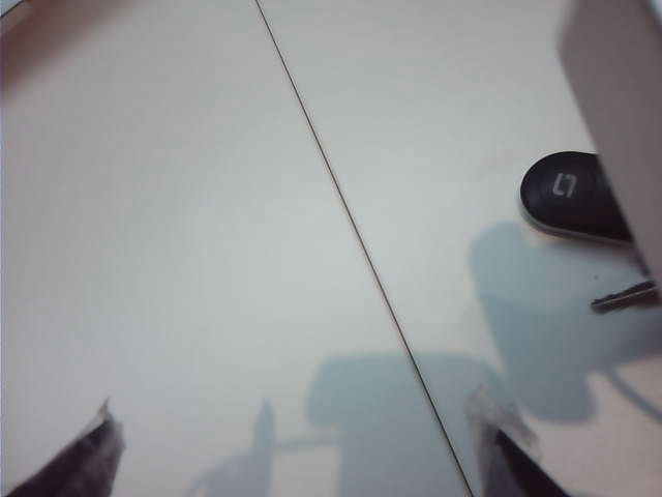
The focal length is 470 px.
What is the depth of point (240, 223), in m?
0.268
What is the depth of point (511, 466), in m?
0.081
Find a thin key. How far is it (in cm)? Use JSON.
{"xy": [642, 294], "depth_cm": 18.0}
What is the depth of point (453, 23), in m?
0.260
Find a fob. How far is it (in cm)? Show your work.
Position in the image: (566, 196)
Opposite edges: (573, 235), (583, 153)
Span in the image = sqrt((583 - 573)^2 + (235 - 153)^2) = 83 px
Physical span ≈ 3.4 cm
Distance from the camera = focal length * physical span / span in the image = 470 * 3.4 / 83 = 19.3 cm
